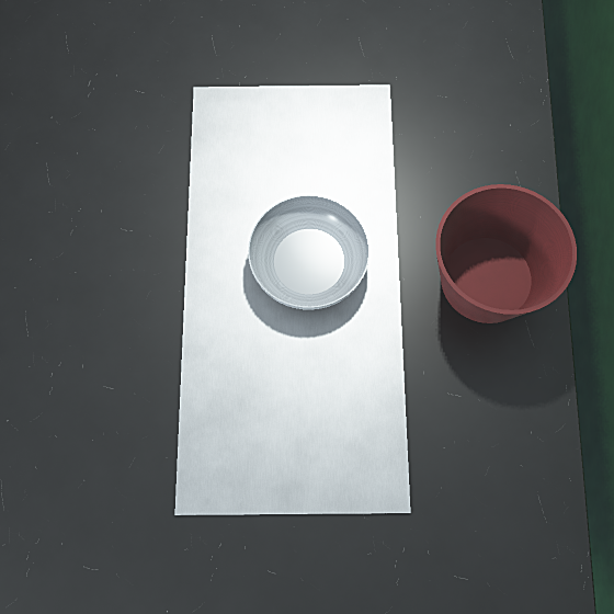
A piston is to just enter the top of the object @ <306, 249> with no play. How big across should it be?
5.2 inches
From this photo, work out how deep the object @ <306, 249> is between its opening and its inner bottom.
1.3 inches
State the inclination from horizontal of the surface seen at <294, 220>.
34 deg
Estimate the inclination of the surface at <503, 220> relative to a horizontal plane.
78 deg
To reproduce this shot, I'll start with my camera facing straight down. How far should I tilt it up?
18 deg
